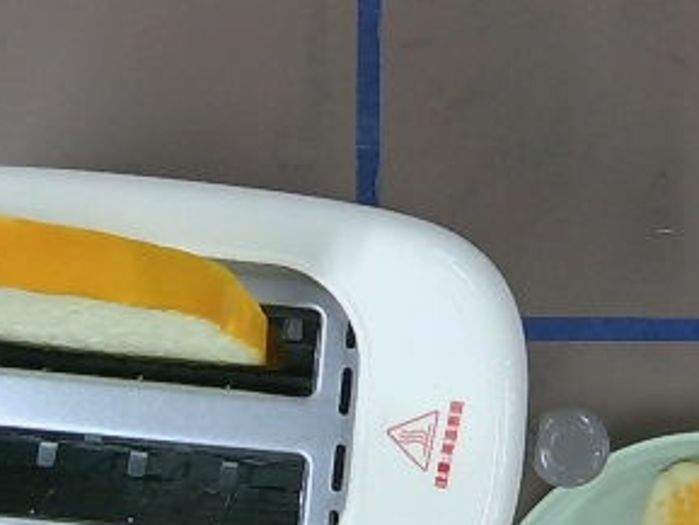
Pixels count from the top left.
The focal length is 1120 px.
| the surface at <482, 114> camera depth | 47.4 cm |
| the surface at <366, 521> camera depth | 31.2 cm |
| the surface at <156, 335> camera depth | 28.4 cm |
| the surface at <243, 221> camera depth | 31.7 cm |
| the surface at <448, 218> camera depth | 47.5 cm |
| the surface at <393, 6> camera depth | 47.2 cm |
